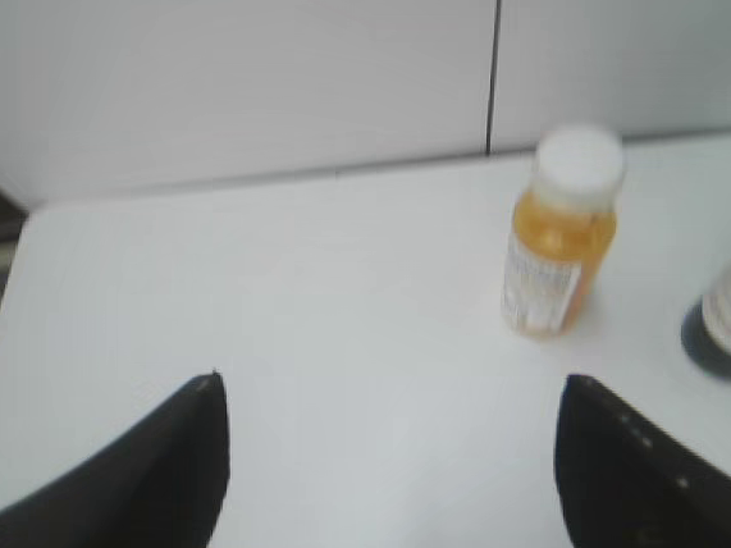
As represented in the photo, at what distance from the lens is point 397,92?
43.9 cm

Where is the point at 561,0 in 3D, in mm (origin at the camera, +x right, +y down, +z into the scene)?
(117, -164, 371)

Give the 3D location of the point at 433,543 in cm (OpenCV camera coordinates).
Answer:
(4.0, 15.9, 37.7)

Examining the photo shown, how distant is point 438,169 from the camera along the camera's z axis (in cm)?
50.0

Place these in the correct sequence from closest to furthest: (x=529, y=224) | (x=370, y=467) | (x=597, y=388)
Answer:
(x=597, y=388) < (x=529, y=224) < (x=370, y=467)

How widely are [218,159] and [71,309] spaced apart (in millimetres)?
156

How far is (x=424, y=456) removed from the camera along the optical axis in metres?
0.400

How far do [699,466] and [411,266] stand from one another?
379 mm

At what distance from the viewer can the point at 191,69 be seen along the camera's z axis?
411 millimetres

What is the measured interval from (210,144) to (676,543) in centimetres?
45.3

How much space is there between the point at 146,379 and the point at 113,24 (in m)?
0.231

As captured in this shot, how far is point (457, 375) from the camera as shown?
1.379 feet

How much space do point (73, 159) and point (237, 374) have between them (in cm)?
21.4

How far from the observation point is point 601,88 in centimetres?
44.4

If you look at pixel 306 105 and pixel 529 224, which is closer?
pixel 529 224

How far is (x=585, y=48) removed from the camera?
40.8 centimetres

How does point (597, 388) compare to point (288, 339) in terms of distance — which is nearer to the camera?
point (597, 388)

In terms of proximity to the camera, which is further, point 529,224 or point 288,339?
point 288,339

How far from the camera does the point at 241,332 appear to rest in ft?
1.484

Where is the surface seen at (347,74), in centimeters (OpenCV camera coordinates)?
(-1.2, -13.4, 42.2)

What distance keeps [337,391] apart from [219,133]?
20.9 cm

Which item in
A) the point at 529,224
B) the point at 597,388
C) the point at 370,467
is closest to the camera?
the point at 597,388

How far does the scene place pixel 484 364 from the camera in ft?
1.383
